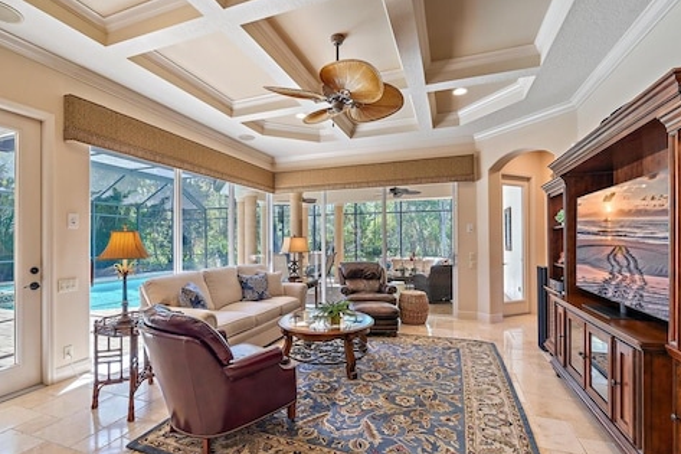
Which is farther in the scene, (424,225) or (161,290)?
(424,225)

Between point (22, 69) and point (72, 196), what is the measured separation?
1.09m

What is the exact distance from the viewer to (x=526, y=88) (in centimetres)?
397

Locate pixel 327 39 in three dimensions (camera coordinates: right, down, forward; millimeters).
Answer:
(-122, -1647, 3208)

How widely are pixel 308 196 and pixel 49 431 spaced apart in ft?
17.9

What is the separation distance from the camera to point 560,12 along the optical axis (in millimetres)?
2738

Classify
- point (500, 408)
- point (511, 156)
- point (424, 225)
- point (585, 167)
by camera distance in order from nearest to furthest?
1. point (500, 408)
2. point (585, 167)
3. point (511, 156)
4. point (424, 225)

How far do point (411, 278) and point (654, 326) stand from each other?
4.62 meters

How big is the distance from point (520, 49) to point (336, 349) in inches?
143

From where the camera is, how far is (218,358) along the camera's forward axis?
200cm

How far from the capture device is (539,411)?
260cm

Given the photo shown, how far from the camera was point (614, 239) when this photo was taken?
2581 millimetres

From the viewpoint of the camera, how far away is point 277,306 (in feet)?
14.8

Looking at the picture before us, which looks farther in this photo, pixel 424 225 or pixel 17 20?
pixel 424 225

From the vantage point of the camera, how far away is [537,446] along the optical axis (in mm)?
2152

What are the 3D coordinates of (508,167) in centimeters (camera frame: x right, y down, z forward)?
(283, -96, 600)

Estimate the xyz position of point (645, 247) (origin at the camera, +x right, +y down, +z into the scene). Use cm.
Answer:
(194, 14, 225)

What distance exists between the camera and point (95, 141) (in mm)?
3434

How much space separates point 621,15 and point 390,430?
3.42 metres

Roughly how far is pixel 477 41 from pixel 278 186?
4.40 meters

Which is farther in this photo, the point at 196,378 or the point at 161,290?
the point at 161,290

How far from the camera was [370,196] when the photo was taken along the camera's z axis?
6693 mm

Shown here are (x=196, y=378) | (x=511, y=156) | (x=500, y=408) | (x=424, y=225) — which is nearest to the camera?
(x=196, y=378)
